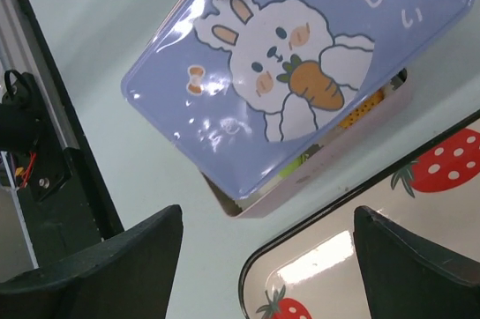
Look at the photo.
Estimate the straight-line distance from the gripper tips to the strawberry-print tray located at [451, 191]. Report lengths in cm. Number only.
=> 19.4
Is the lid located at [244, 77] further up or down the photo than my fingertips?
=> up
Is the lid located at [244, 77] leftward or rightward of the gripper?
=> left
